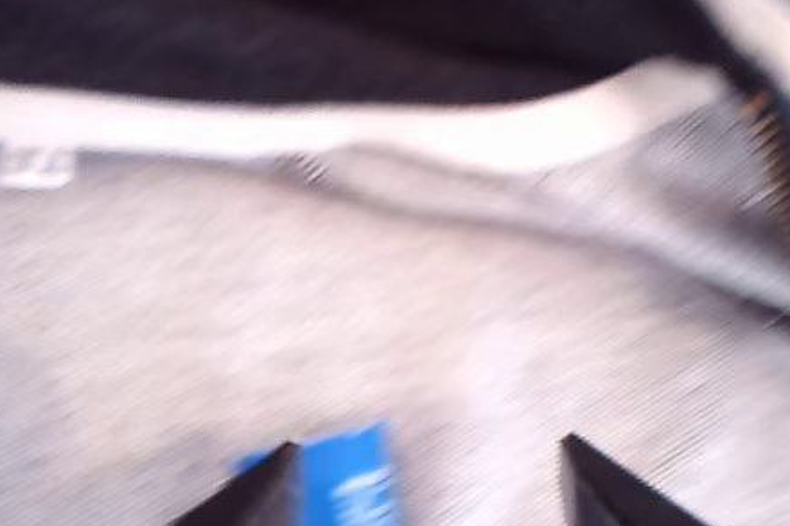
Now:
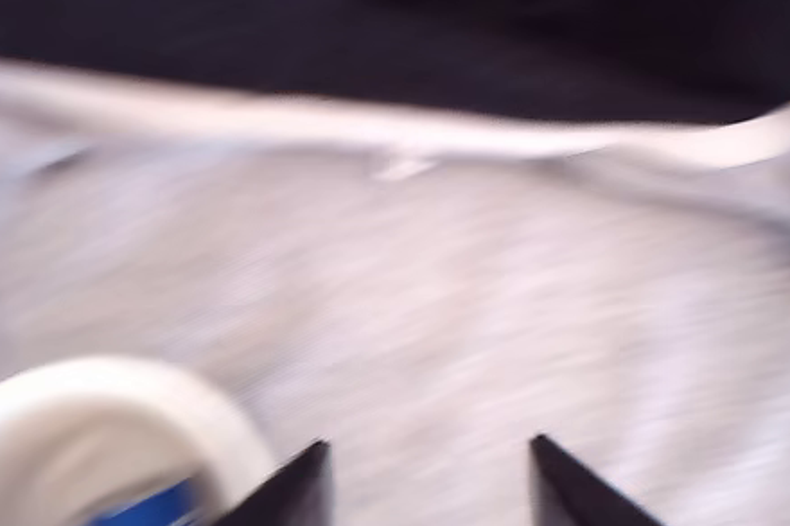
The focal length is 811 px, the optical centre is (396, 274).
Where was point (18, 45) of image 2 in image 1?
out of view
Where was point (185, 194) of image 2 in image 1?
out of view
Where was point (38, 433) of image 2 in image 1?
out of view
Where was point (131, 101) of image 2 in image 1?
out of view
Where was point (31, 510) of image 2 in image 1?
out of view
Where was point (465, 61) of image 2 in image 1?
out of view
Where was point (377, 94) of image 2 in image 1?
out of view
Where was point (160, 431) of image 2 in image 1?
out of view
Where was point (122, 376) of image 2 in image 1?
out of view
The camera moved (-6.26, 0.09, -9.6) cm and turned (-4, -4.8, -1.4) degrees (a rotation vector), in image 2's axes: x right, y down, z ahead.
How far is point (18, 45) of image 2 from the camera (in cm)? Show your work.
Same point in image 1: out of view, so can't triangulate
Depth: about 21.7 cm
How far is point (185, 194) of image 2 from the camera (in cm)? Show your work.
Same point in image 1: out of view, so can't triangulate
Depth: about 26.3 cm
